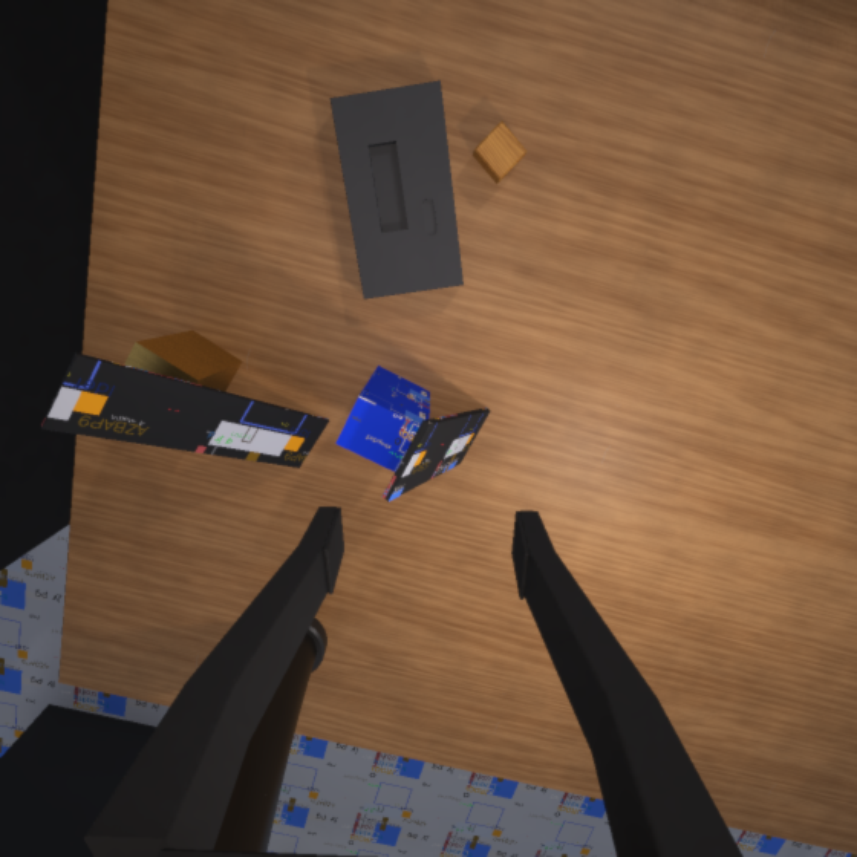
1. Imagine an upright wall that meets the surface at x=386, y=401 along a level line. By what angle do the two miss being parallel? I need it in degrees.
1
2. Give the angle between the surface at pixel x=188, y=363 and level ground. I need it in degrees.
90
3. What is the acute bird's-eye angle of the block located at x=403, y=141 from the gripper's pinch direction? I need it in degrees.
82
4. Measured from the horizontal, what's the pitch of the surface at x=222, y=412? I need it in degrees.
44
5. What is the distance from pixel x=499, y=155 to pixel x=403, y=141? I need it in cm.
9
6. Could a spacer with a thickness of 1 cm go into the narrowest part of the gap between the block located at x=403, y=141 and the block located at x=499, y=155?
yes
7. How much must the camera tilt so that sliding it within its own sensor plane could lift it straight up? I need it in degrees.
73
